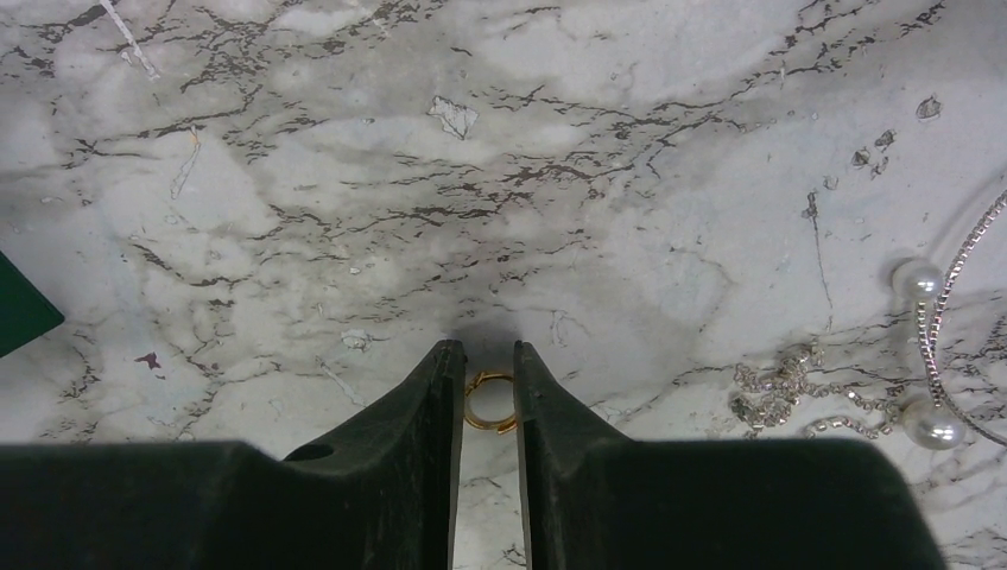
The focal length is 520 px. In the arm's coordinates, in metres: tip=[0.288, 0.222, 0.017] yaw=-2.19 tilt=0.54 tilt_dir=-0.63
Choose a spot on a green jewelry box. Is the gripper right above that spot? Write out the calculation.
Green jewelry box: pixel (30, 315)
Where the gripper would land: (488, 347)
Gap right in the image: about -0.123 m
Gap up in the image: about 0.016 m
Image right, in the arm's axes = (cos(yaw), sin(yaw)) = (cos(-2.19), sin(-2.19)) = (-0.580, -0.814)
Image up, in the arm's axes = (-sin(yaw), cos(yaw)) = (0.814, -0.580)
Move = gap right * image right + gap up * image up = -0.123 * (-0.580, -0.814) + 0.016 * (0.814, -0.580) = (0.084, 0.091) m
Goal = tip + move = (0.288, 0.222) + (0.084, 0.091) = (0.372, 0.313) m
Distance to move = sqrt(0.084^2 + 0.091^2) = 0.124 m
Lined up (within 0.02 m)? 0.124 >= 0.02, so no
